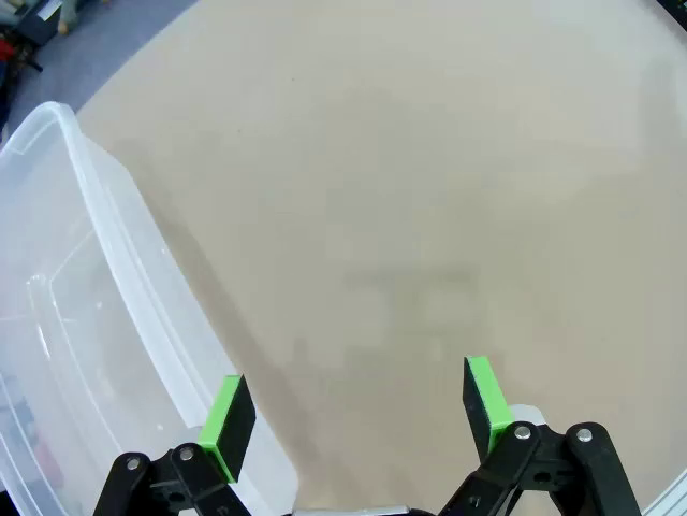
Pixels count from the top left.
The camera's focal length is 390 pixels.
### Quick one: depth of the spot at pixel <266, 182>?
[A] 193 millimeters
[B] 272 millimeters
[B] 272 millimeters

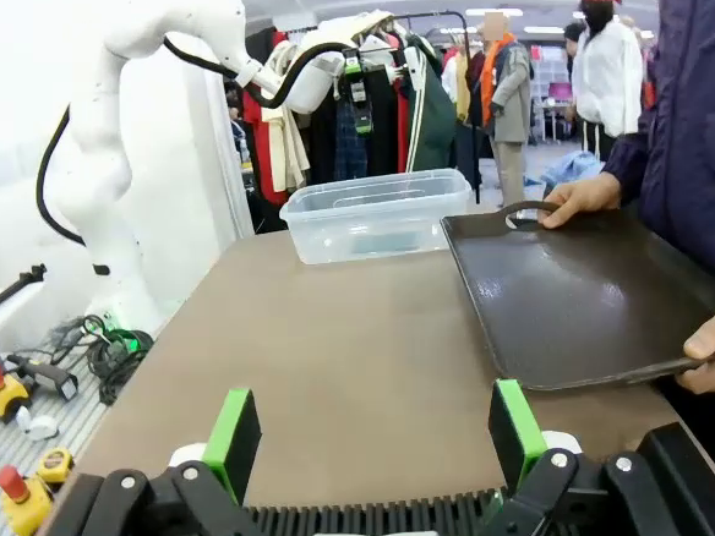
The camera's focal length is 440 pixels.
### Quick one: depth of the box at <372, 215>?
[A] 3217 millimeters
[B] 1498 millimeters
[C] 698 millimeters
[C] 698 millimeters

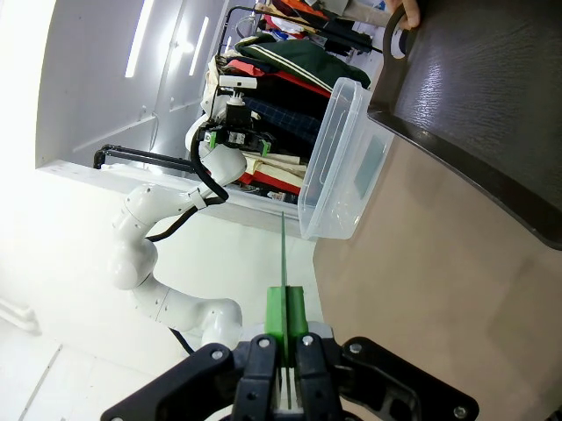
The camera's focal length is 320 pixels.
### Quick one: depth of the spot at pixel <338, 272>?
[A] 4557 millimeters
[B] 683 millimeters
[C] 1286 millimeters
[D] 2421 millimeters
[B] 683 millimeters

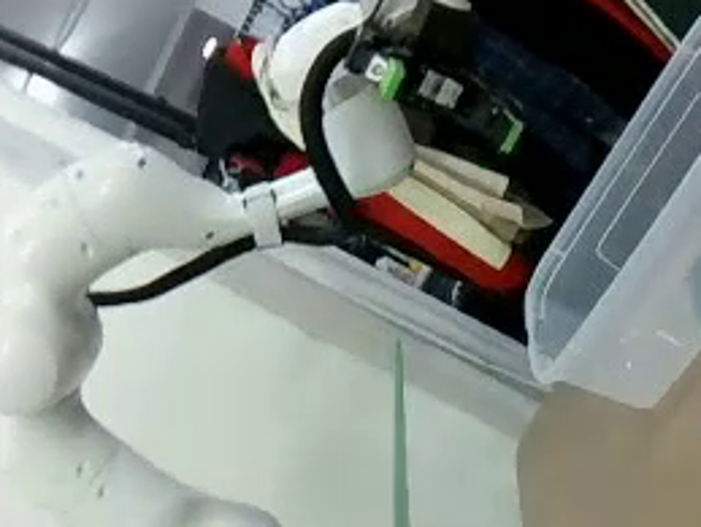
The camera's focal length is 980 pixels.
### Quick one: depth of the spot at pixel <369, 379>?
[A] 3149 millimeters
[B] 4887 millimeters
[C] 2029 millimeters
[C] 2029 millimeters

